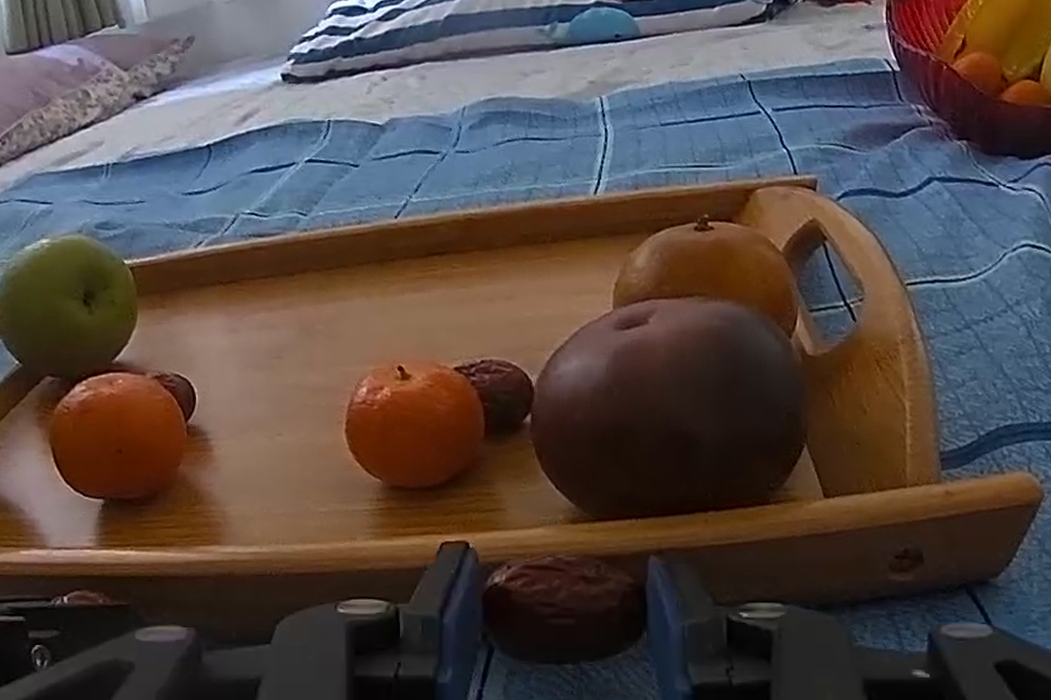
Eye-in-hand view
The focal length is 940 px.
**Question:** Would light from a torch held at the small orange fruit at (419,414) have to travel left or right across the picture to reach the dark fruit at (675,403)?
1) left
2) right
**Answer:** 2)

**Question:** If the small orange fruit at (419,414) were knocked directly away from the dark fruit at (675,403), would it slide toward the left or right edge of the picture?
1) right
2) left
**Answer:** 2)

